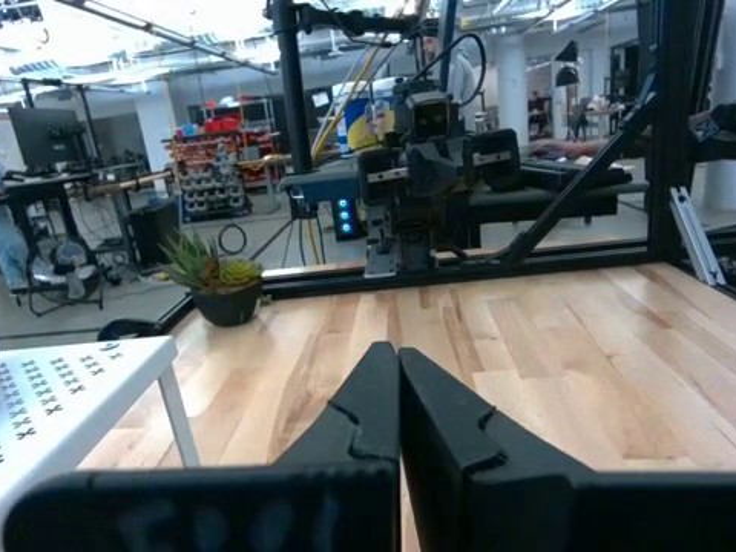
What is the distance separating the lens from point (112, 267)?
12.704ft

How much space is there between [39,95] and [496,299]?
17.286 feet

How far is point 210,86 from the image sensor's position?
476.0cm

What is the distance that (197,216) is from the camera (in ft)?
15.894

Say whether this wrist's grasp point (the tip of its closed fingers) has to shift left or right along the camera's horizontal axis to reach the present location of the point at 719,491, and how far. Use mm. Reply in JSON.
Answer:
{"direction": "right", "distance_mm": 18}

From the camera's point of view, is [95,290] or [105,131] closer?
[95,290]

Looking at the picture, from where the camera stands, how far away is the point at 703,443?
397mm

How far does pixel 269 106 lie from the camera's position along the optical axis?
4.769 metres

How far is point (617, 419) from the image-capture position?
0.437 metres

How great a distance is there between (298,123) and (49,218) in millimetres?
3438

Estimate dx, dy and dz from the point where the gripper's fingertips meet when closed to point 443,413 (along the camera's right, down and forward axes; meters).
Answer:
(0.004, 0.001, -0.035)

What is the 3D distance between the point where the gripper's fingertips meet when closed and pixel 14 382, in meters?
0.218

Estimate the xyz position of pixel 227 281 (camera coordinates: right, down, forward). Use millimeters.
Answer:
(-211, 8, 740)

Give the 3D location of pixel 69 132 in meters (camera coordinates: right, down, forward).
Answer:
(-2.474, -1.190, 4.041)

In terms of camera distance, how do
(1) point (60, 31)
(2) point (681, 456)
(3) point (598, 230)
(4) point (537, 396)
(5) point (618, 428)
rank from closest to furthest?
(2) point (681, 456) → (5) point (618, 428) → (4) point (537, 396) → (3) point (598, 230) → (1) point (60, 31)

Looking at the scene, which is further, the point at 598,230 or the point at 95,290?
the point at 95,290

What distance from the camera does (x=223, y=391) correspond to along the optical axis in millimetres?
550

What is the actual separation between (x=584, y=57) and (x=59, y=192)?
428.6 cm

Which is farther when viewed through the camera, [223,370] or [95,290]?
[95,290]

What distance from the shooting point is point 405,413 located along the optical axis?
0.086 meters

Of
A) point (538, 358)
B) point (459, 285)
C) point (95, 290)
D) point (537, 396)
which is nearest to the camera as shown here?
point (537, 396)

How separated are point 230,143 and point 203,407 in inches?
181.83

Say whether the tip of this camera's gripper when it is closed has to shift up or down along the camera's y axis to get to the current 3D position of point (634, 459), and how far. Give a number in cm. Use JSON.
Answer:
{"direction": "down", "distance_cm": 12.3}

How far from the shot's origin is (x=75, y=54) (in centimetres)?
443.8

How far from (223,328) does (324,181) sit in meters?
0.576

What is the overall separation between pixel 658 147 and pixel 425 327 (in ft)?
1.494

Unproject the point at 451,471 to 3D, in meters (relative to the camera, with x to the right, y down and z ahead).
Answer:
(0.011, 0.026, 0.065)
